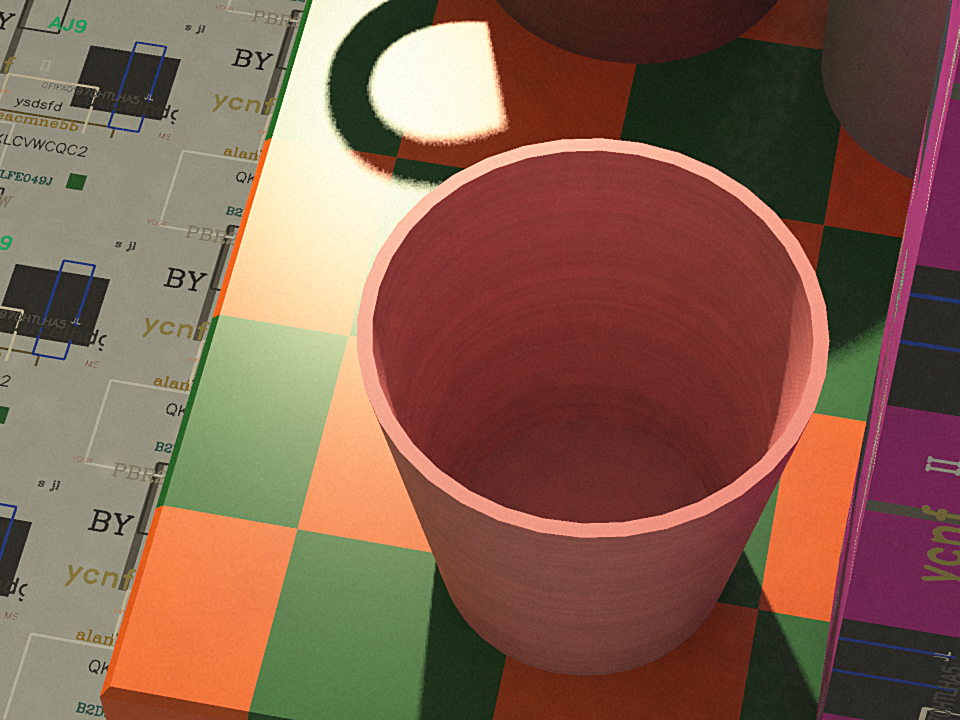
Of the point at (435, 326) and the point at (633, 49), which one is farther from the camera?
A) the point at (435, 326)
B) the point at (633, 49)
B) the point at (633, 49)
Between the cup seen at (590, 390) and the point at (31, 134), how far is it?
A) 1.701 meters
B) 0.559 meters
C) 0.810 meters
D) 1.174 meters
D) 1.174 meters
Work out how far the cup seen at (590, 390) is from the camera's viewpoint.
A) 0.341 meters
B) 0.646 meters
B) 0.646 meters
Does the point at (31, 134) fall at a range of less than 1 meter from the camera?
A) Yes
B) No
B) No
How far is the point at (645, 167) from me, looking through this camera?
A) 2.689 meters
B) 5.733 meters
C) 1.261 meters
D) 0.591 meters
D) 0.591 meters
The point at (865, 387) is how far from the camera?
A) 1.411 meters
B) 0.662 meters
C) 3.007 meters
B) 0.662 meters
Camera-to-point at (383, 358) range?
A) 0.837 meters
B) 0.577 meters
B) 0.577 meters
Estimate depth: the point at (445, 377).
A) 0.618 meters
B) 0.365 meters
A) 0.618 meters
